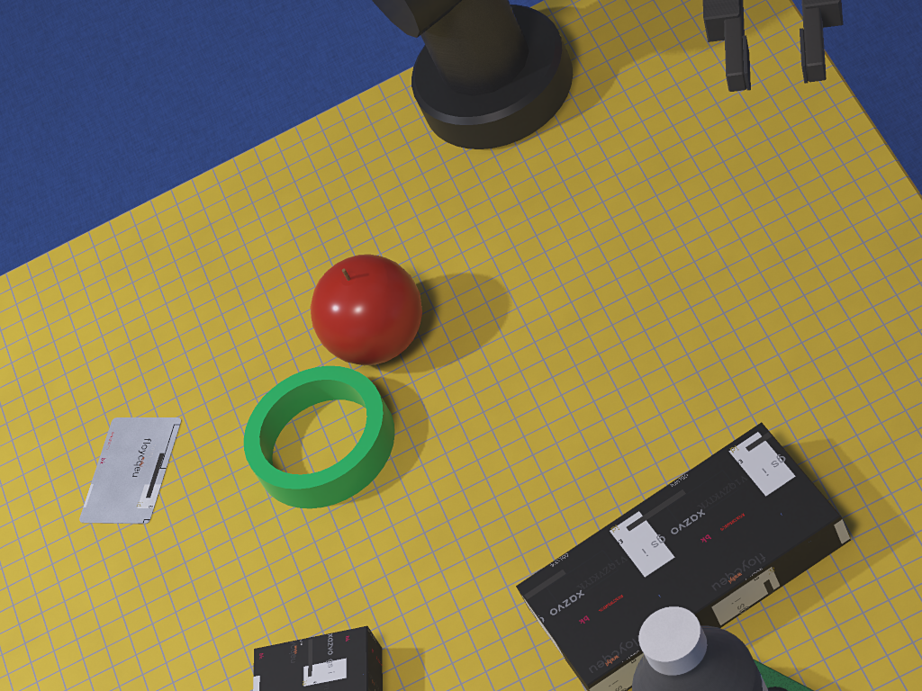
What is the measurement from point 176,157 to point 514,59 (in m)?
1.537

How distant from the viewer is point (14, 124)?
3683 mm

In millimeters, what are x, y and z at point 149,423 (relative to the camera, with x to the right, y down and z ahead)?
(-216, 54, 2040)

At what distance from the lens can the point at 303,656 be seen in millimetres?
1846

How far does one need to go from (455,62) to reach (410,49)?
1.497 metres

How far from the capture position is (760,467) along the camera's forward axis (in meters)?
1.820

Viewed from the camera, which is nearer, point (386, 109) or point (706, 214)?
point (706, 214)

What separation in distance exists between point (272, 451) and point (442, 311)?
15.1cm

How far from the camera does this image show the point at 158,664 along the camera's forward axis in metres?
1.915

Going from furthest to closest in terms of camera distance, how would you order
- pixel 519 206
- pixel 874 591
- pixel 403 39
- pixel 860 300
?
pixel 403 39, pixel 519 206, pixel 860 300, pixel 874 591

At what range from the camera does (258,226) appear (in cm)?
211.8

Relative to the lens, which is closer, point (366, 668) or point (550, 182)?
point (366, 668)

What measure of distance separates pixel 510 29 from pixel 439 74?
0.066 metres

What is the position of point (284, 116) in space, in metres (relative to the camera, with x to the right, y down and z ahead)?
(-0.211, -0.275, 3.539)

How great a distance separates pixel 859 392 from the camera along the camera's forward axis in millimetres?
1866

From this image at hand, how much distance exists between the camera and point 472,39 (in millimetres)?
2032

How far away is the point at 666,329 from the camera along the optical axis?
1.945 meters
